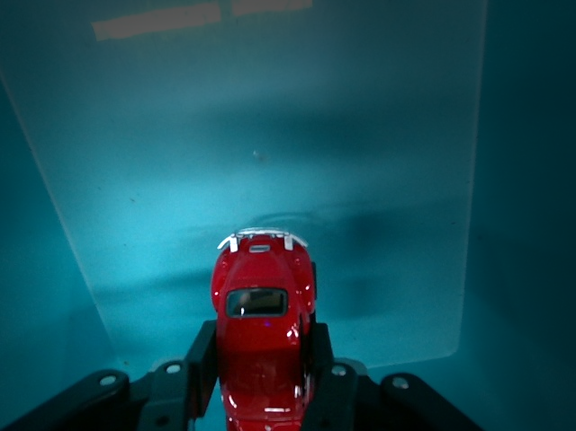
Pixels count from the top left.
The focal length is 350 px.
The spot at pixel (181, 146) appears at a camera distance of 17.3 centimetres.
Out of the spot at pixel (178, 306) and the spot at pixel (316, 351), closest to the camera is the spot at pixel (316, 351).
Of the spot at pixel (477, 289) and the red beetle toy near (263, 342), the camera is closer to the red beetle toy near (263, 342).
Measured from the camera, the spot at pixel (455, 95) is 17.0 centimetres away.
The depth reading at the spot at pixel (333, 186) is 18.5 centimetres.
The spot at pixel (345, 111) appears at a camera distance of 17.1 centimetres.
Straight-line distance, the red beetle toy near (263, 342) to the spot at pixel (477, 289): 13.6 centimetres.
